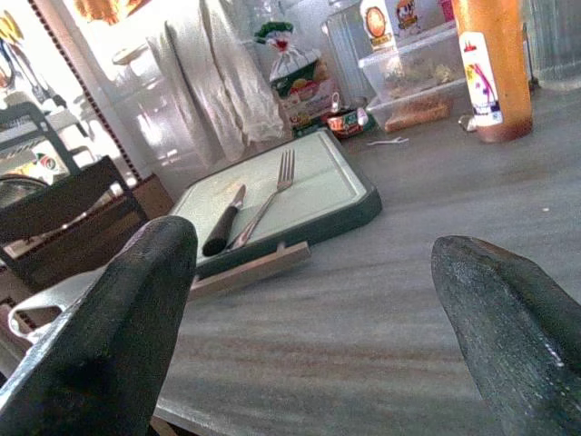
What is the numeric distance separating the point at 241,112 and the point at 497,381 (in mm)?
874

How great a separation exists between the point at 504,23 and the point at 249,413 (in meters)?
0.38

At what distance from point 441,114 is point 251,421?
467mm

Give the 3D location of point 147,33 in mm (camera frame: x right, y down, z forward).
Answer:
(-374, -467, 934)

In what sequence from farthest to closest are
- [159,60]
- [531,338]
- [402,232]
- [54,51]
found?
[54,51] → [159,60] → [402,232] → [531,338]

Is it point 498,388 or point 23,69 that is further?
point 23,69

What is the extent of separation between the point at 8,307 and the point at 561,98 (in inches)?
49.15

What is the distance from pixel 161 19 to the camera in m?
0.89

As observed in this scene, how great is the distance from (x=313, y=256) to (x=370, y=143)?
0.907 ft

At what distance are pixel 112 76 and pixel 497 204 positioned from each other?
1194mm

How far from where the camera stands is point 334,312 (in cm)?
25.3

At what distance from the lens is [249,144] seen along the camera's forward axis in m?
0.93

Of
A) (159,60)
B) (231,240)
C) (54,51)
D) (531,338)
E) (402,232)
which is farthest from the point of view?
(54,51)

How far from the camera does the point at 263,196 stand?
0.46 meters

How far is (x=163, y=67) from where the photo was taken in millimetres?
939

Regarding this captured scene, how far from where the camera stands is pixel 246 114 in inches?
34.74

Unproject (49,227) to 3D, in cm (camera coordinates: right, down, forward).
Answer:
(-65.7, 3.1, 98.2)

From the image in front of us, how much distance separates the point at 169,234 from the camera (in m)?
0.09

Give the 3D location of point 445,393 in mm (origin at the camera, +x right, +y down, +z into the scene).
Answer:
(71, 83, 171)

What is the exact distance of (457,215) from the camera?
0.965 ft

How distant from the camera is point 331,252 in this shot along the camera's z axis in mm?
322

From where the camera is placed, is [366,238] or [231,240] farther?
[231,240]
